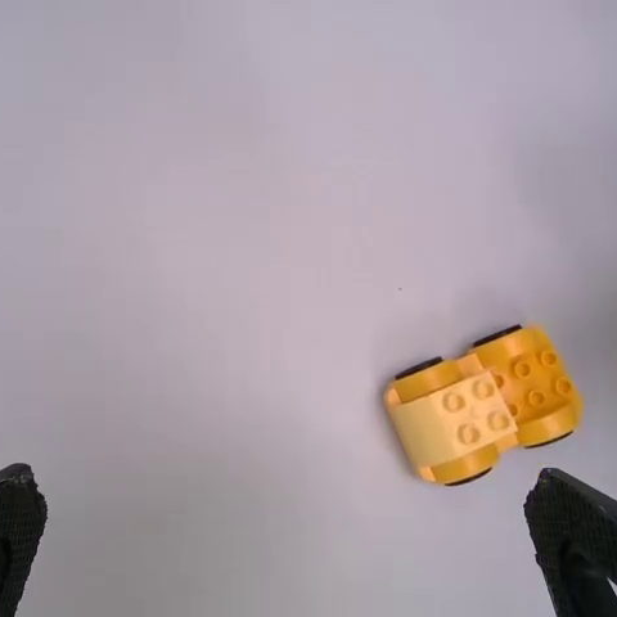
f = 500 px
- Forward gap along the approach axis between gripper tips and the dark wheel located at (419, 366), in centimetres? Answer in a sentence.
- Moving straight along its axis, the tool tip reaches the level of the dark wheel located at (419, 366) after 15.6 centimetres.
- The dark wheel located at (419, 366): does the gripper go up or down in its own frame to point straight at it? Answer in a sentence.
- In the tool frame, pointing straight at the dark wheel located at (419, 366) requires the gripper to move down.
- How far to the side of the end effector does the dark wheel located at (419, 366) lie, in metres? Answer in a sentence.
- The TCP must translate sideways to align with the dark wheel located at (419, 366), by 0.073 metres to the right.
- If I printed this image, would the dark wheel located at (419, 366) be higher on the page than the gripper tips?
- Yes.
